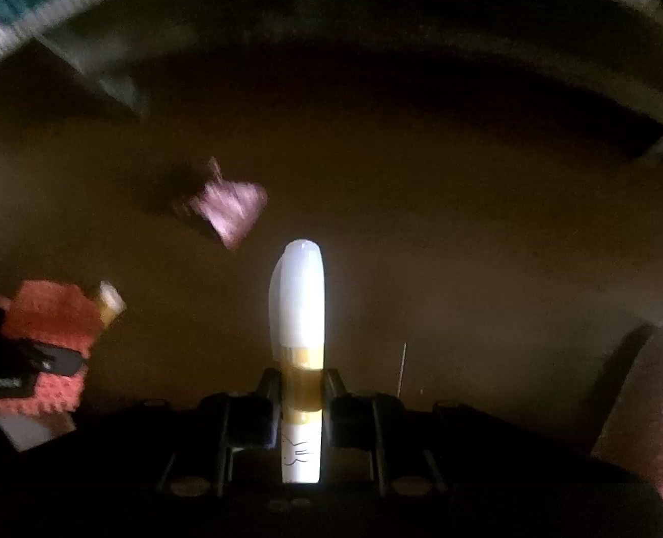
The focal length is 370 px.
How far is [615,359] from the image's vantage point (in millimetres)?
274

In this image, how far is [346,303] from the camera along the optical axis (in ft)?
0.993

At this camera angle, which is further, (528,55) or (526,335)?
(526,335)

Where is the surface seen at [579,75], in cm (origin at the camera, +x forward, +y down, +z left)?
(20.1, -14.0, -18.1)

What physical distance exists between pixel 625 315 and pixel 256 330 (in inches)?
13.60

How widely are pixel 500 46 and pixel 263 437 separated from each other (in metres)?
0.261

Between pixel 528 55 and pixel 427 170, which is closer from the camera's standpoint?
pixel 528 55

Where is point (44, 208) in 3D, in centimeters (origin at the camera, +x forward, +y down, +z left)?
(34.9, -7.8, 33.6)

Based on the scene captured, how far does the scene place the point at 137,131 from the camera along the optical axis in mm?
343

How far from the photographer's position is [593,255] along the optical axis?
28.6 centimetres

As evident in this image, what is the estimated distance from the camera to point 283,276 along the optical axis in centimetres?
12.6

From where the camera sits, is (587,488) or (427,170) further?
(427,170)

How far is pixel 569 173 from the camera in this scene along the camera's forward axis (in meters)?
0.295

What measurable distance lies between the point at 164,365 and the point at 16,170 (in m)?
0.357

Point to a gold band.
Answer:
(302, 388)

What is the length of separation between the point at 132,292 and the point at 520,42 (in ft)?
1.250

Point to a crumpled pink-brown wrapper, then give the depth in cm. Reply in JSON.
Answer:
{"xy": [230, 214], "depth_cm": 30.5}

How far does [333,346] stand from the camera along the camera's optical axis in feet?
0.983

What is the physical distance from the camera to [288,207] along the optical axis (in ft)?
1.036
